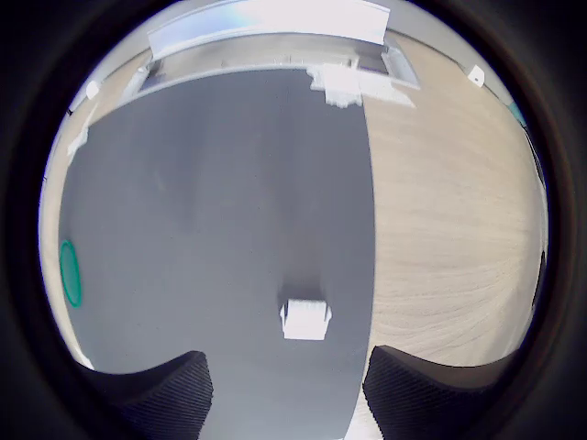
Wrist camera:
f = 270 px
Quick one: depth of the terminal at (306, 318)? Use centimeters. About 14.5 cm.
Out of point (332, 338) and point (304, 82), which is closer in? Point (332, 338).
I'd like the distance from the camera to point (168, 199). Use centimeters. About 16.3 cm.
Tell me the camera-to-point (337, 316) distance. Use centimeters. About 15.6 cm.
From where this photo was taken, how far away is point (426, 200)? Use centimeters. About 16.9 cm.
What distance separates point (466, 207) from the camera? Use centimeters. About 16.9 cm.
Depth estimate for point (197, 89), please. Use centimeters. About 17.5 cm.
